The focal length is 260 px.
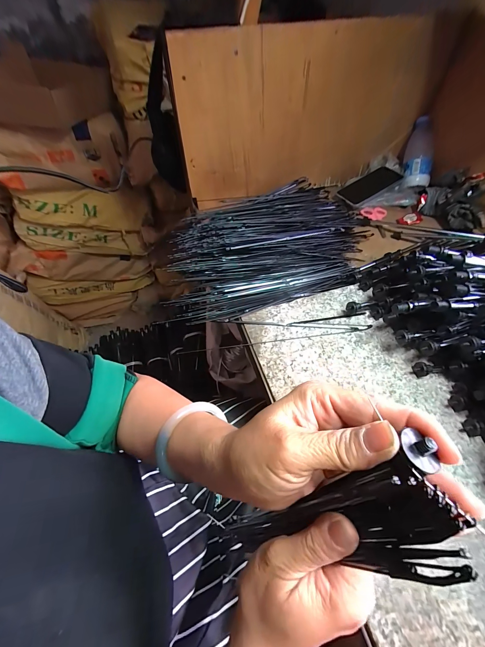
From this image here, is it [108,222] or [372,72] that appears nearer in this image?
[372,72]

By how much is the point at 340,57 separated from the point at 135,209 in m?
0.797

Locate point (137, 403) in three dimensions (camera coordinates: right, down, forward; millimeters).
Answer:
(-106, 82, 267)

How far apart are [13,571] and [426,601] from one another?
1.071 ft

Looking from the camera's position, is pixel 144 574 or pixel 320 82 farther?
pixel 320 82

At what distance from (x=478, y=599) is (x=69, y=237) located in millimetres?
1384

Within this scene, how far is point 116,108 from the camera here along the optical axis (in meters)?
0.917

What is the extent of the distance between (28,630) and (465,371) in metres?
0.465

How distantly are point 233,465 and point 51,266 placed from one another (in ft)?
4.400

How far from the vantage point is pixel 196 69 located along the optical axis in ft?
1.442

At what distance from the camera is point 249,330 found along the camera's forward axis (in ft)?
1.359

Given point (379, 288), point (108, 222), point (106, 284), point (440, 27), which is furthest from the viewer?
point (106, 284)

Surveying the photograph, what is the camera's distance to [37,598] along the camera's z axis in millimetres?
155

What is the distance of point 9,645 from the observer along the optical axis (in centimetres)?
13.9

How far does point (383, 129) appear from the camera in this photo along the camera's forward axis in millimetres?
653

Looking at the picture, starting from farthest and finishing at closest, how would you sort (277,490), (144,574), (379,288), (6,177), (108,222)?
(108,222) → (6,177) → (379,288) → (144,574) → (277,490)

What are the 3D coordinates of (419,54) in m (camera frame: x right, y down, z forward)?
(0.348, -0.526, 0.526)

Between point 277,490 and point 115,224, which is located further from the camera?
point 115,224

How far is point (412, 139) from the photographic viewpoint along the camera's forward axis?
0.658m

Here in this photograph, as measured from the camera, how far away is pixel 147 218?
108.5cm

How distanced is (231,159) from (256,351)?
470 millimetres

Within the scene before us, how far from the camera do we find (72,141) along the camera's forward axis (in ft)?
2.709

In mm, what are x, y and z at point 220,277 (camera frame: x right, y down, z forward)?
(-39, -80, 474)
